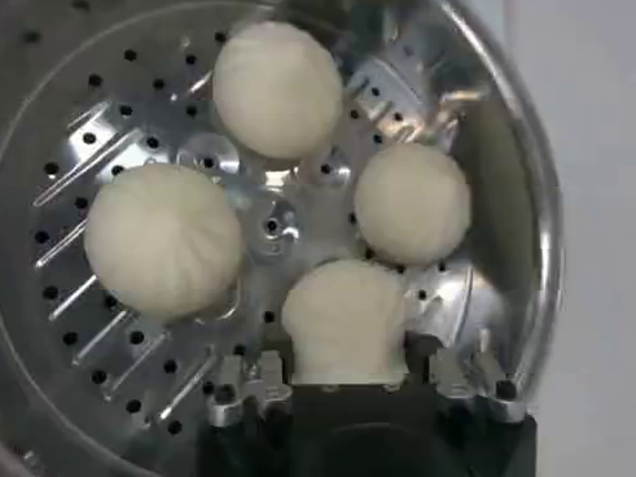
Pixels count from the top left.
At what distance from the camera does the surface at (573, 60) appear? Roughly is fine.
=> 46 centimetres
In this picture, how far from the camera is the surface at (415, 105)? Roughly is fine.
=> 29 centimetres
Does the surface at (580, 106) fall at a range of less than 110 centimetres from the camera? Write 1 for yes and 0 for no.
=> 1
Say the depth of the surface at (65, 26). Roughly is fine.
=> 22 centimetres
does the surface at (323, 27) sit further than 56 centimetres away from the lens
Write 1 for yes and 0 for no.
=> 0
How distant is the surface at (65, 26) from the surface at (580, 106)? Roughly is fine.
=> 47 centimetres
